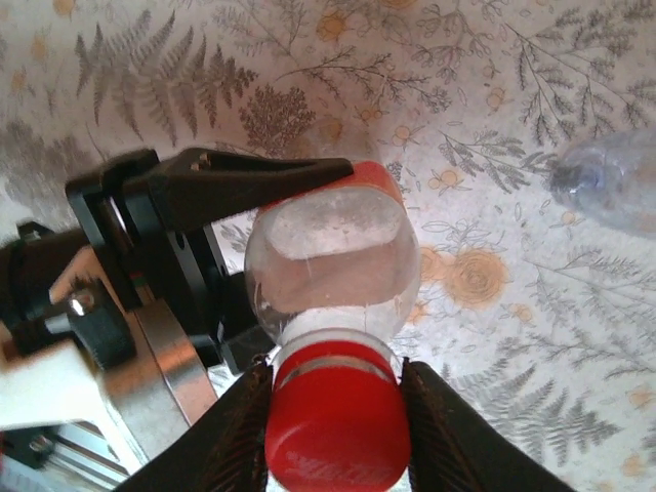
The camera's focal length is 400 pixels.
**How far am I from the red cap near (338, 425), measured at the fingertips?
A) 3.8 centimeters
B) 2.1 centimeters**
B

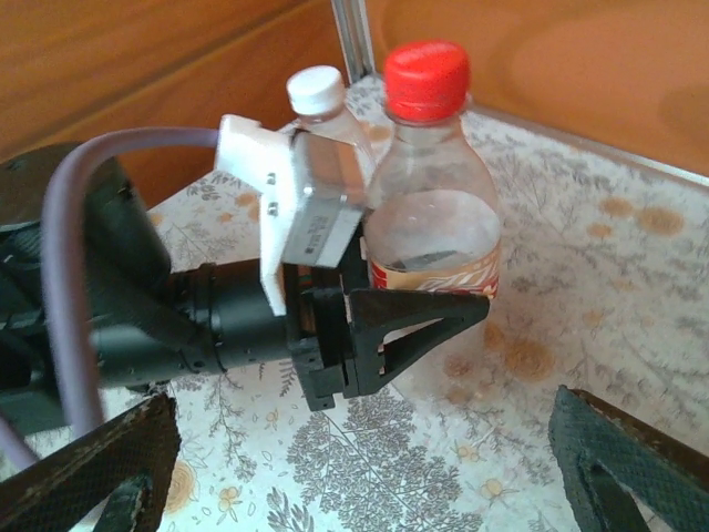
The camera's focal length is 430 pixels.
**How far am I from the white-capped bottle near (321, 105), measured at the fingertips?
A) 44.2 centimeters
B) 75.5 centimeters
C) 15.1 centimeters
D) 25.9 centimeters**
D

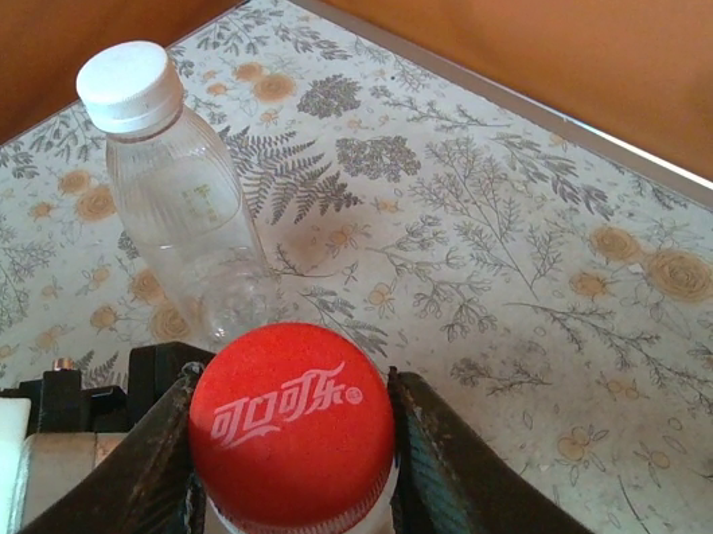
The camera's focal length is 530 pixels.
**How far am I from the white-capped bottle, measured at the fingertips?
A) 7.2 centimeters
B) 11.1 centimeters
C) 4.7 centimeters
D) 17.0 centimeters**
D

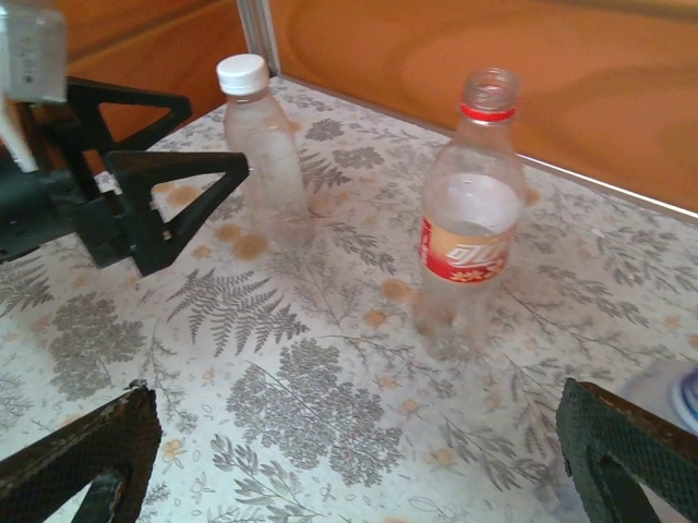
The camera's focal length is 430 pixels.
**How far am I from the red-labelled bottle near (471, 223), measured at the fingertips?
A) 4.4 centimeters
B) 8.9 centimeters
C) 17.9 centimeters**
C

